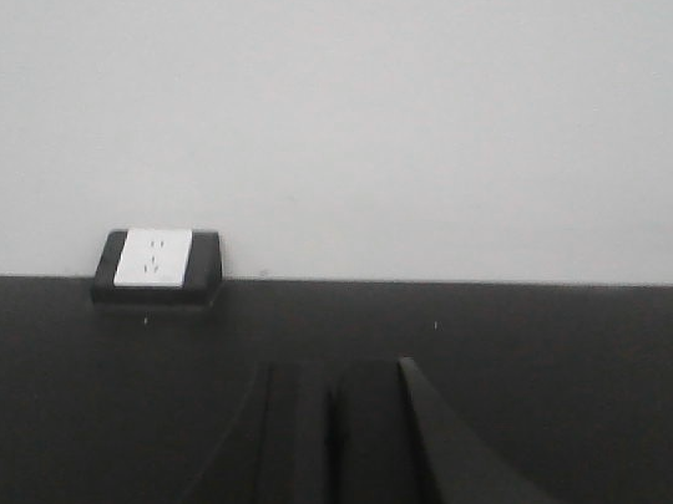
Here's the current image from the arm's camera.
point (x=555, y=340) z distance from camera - 67 cm
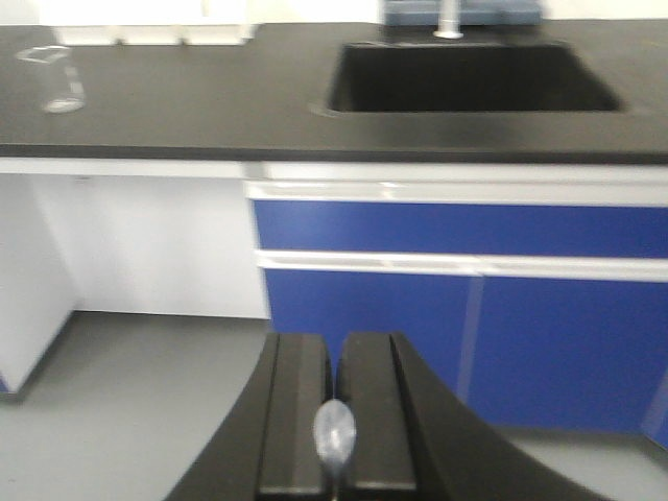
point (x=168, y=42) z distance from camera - 123 cm
